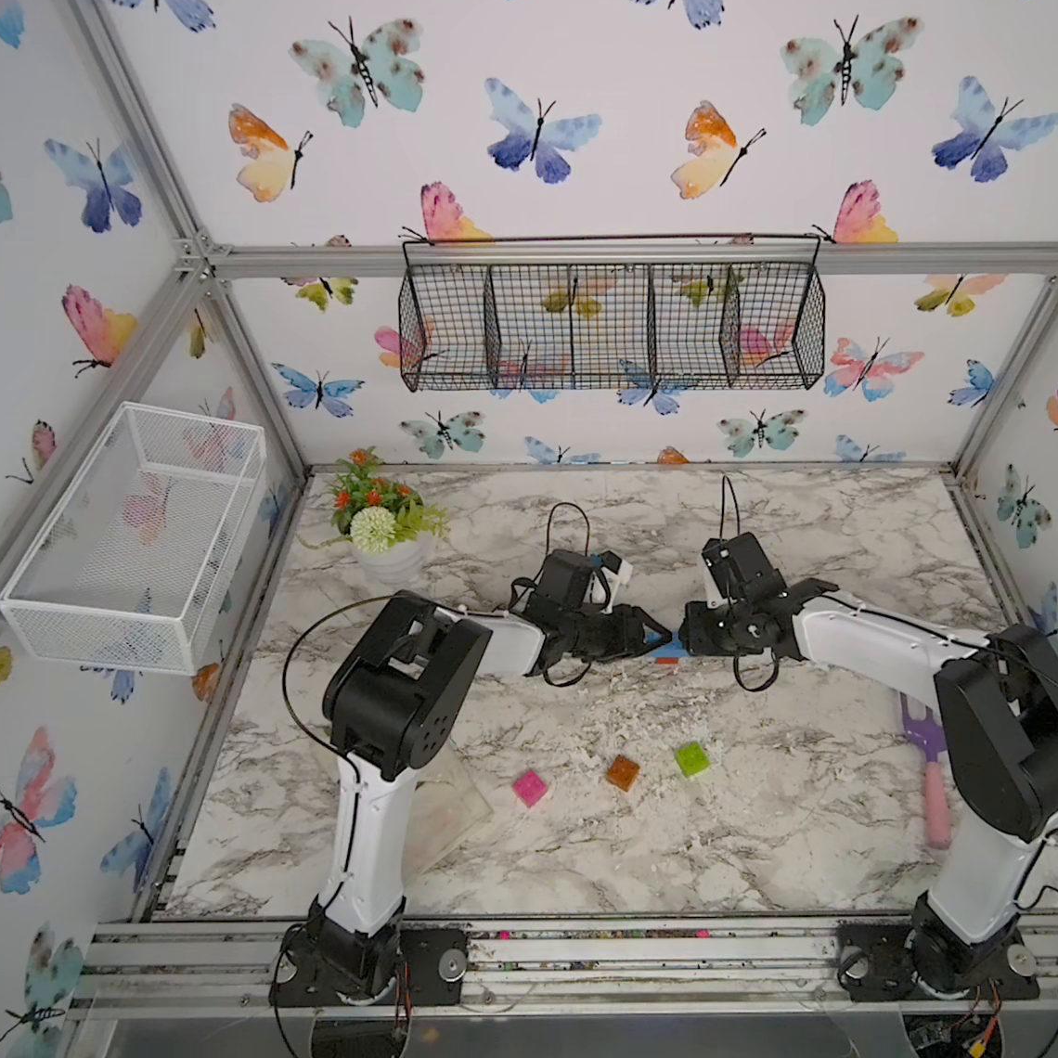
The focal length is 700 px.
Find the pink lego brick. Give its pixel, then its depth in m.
(530, 788), 0.863 m
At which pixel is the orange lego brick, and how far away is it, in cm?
(622, 772), 87.5 cm
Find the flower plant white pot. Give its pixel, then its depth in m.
(386, 522), 0.939 m
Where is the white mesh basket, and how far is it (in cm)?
(152, 525), 89.4 cm
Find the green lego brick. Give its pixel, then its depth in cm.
(692, 760), 89.1 cm
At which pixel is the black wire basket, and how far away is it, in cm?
(608, 311), 99.1 cm
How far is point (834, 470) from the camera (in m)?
1.24
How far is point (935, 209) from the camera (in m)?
0.92
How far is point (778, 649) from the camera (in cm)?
71.3
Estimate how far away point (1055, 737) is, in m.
0.51
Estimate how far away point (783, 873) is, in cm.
82.3
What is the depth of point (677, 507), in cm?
118.7
